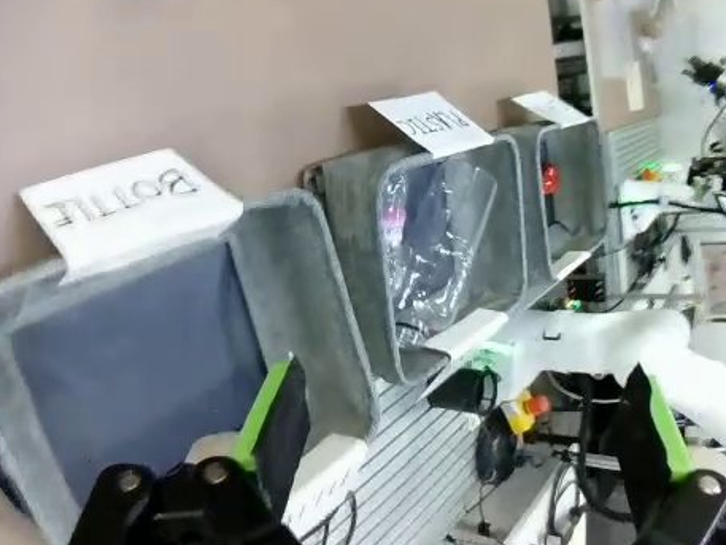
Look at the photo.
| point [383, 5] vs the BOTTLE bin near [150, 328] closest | The BOTTLE bin near [150, 328] |
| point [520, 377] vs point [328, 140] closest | Point [328, 140] |
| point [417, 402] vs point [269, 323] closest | Point [269, 323] |
